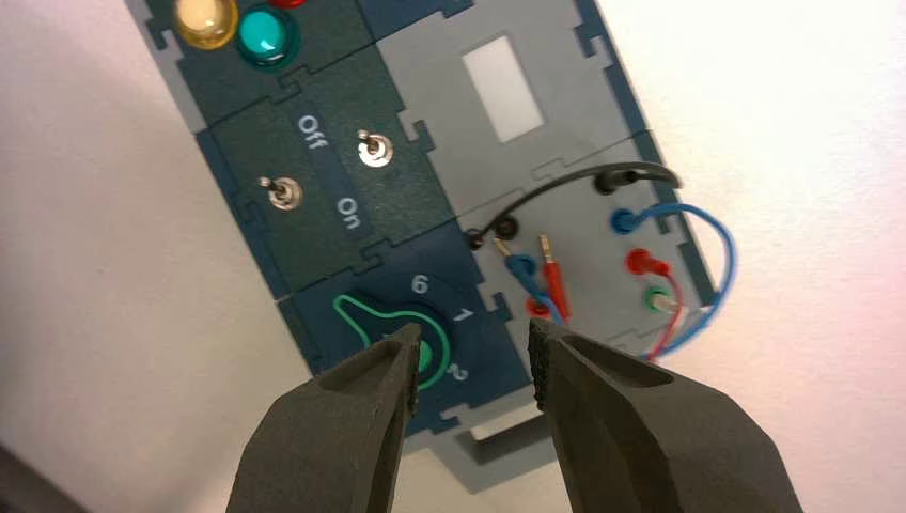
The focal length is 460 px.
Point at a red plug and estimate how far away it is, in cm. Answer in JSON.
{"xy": [643, 264], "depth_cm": 23.1}
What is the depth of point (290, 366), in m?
0.34
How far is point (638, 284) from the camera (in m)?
0.24
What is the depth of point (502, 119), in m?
0.23
